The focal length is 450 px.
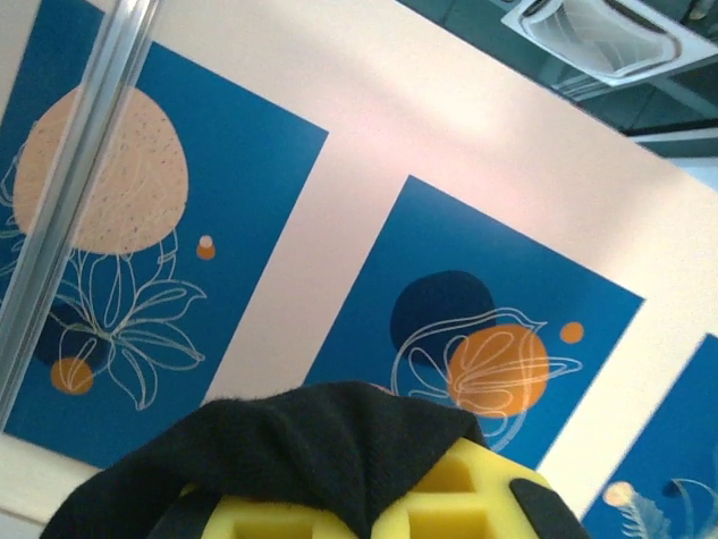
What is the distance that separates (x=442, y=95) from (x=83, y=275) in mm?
553

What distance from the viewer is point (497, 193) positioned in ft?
2.042

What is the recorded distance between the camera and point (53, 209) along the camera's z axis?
0.571 meters

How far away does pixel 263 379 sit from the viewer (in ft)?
2.195

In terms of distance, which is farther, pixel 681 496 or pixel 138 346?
pixel 681 496

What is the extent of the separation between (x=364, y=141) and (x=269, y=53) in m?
0.163

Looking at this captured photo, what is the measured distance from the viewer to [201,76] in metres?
0.569

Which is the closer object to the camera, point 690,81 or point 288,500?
point 288,500

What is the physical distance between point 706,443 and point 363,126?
2.500 ft

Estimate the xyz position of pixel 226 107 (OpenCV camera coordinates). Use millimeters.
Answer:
(-173, -211, 579)

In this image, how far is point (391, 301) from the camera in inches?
25.64

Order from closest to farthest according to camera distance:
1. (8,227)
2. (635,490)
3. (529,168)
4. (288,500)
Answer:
(288,500) < (8,227) < (529,168) < (635,490)

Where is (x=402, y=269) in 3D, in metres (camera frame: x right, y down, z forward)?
(0.062, 0.000, 0.640)

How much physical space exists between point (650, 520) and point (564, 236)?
0.541m

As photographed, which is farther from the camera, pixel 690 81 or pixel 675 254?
pixel 690 81

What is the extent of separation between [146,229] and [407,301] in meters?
0.379

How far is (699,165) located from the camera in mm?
3237

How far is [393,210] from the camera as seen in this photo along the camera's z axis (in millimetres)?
621

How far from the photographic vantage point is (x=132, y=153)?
587mm

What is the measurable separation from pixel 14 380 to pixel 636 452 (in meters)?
0.979

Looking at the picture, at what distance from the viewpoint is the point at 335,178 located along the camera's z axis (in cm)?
60.7

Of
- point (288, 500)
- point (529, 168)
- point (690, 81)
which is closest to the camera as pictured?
point (288, 500)

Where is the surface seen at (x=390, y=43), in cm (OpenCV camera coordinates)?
(4.1, -29.1, 57.1)
